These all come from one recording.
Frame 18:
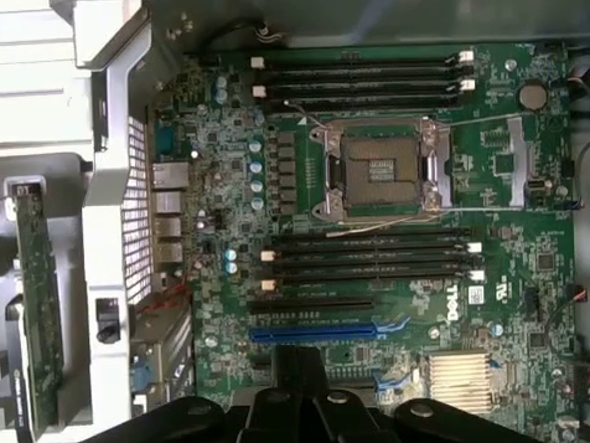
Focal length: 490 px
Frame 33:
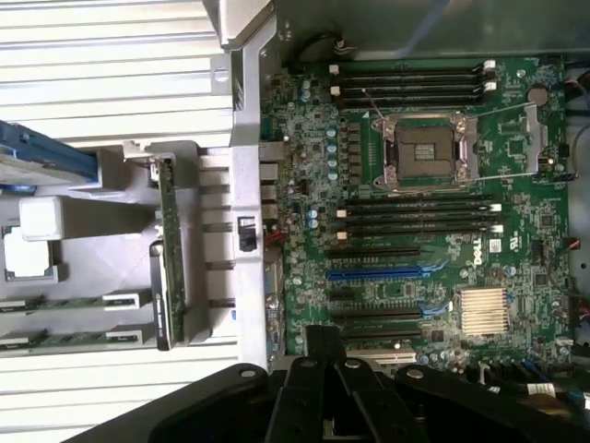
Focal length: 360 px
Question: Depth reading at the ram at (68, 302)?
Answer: about 36 cm

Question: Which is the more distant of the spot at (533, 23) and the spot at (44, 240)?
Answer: the spot at (533, 23)

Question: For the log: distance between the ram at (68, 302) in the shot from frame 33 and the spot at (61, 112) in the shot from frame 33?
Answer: about 20 cm

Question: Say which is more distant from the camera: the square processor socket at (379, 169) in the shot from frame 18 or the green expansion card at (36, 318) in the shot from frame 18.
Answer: the square processor socket

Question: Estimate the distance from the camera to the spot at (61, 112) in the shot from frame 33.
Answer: about 38 cm

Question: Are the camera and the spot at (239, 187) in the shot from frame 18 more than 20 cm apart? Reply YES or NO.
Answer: YES

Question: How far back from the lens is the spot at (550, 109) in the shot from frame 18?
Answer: about 37 cm

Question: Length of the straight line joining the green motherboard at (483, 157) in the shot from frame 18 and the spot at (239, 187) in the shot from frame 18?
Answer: about 18 cm

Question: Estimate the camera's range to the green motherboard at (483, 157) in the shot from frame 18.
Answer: about 37 cm

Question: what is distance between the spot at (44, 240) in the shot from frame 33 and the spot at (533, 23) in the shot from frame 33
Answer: about 40 cm

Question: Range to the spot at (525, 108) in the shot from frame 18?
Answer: about 36 cm

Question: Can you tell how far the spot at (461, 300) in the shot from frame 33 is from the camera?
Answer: about 35 cm

